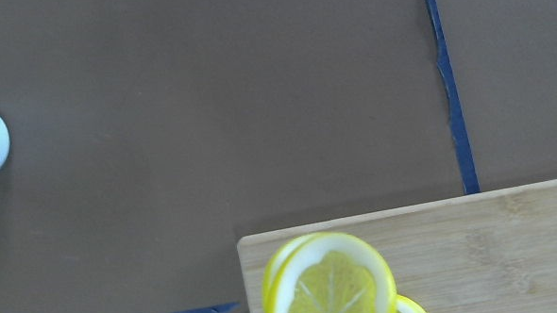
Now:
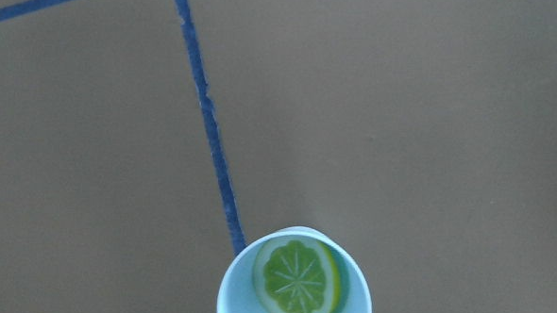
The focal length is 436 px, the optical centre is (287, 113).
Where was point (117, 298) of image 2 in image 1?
out of view
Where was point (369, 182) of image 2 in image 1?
[42, 70]
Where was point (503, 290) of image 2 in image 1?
[142, 171]
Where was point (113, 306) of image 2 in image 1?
out of view
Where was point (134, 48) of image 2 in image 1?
out of view
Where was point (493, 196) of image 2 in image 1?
[142, 88]
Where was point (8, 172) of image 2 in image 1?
out of view
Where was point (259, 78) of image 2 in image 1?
out of view
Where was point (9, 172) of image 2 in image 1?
out of view
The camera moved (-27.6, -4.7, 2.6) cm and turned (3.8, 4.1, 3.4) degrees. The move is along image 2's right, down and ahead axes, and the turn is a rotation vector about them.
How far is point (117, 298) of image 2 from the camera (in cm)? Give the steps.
In image 1: out of view, so can't triangulate
Depth by eye ~ 30.7 cm
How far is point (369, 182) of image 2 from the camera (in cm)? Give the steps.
In image 1: (42, 70)
Lens distortion: small
Without the rotation = (42, 70) rotated by (-3.8, -4.1, -3.4) degrees = (-1, 114)
Disparity in x = -1 - 369 = -370 px
Pixels from centre = -1 - 287 = -288 px
Depth = (focal length * move right - pixels from centre * move ahead) / disparity = (436 * (-27.6) - (-288) * 2.6) / (-370) = (-12033.6 - (-748.8)) / (-370) = -11284.8 / (-370) = 30.5 cm
